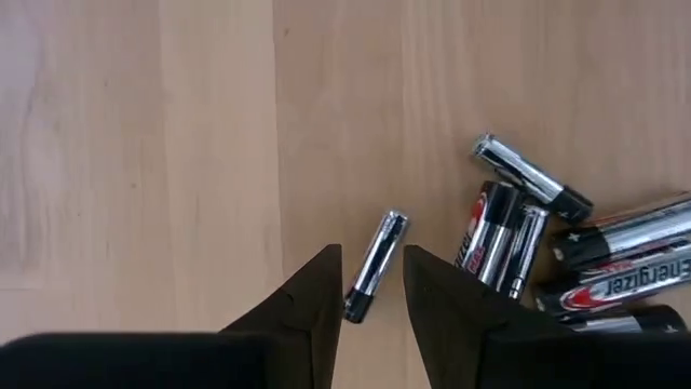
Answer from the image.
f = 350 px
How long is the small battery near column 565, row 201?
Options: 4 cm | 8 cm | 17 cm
4 cm
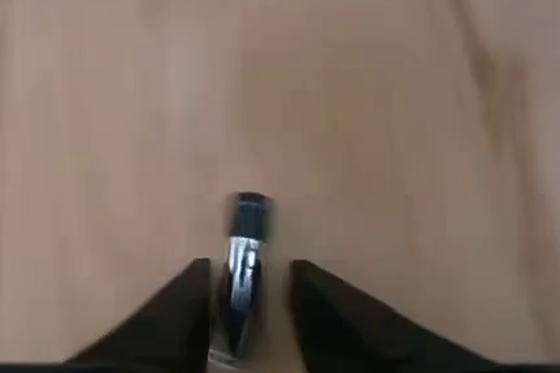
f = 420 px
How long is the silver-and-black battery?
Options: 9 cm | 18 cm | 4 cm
4 cm
